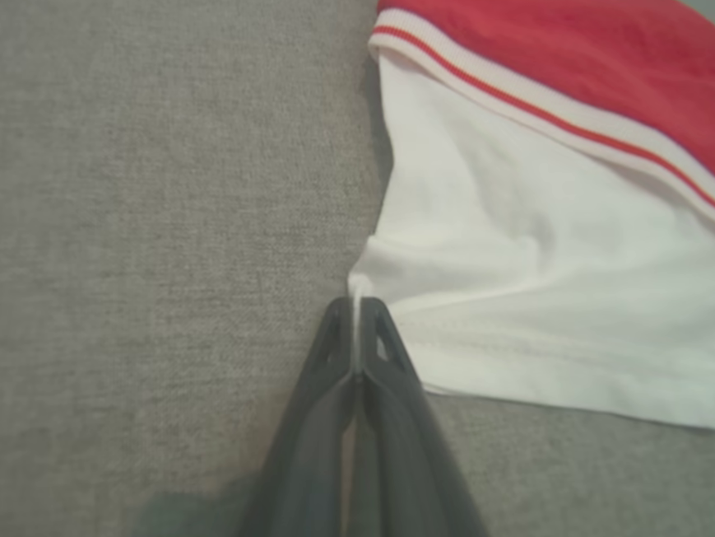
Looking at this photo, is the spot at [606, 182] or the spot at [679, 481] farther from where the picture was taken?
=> the spot at [606, 182]
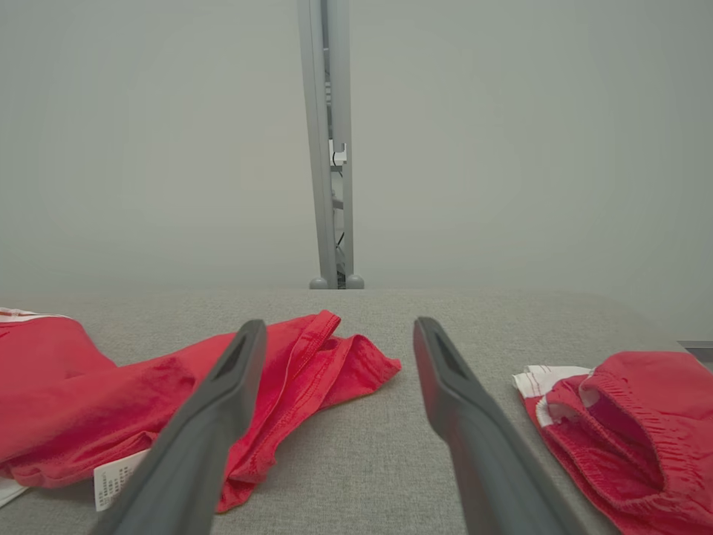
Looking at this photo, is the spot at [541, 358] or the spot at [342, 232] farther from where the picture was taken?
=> the spot at [342, 232]
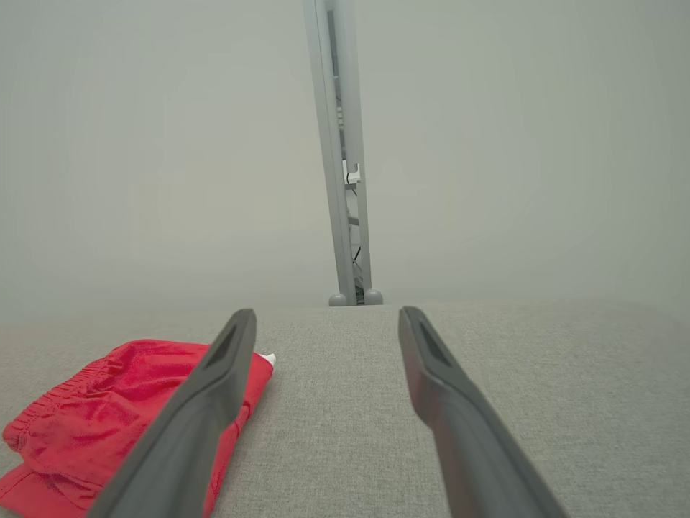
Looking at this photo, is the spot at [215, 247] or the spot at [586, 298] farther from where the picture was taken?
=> the spot at [215, 247]
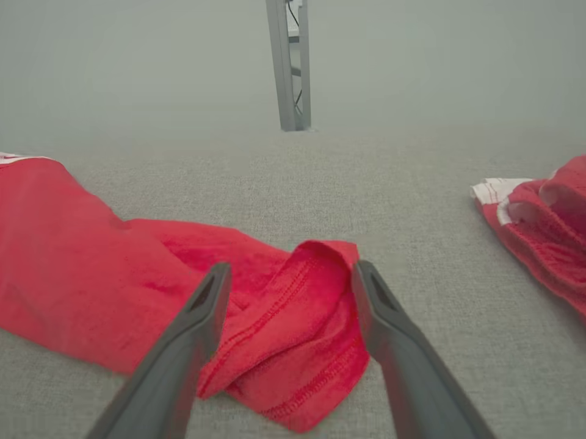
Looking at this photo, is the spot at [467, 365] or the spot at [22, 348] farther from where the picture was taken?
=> the spot at [22, 348]
